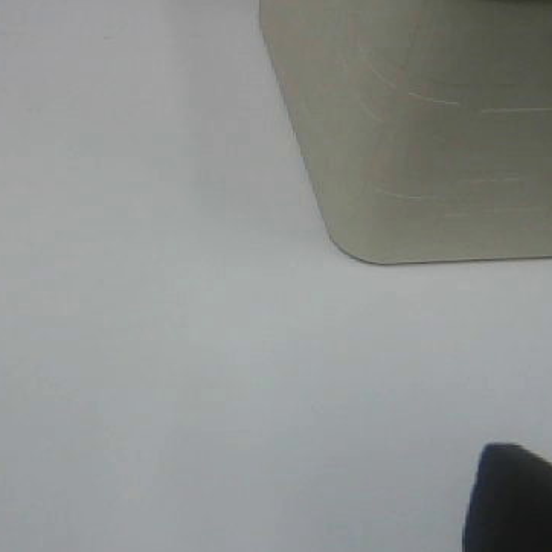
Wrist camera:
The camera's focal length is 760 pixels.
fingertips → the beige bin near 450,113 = 31.1 centimeters
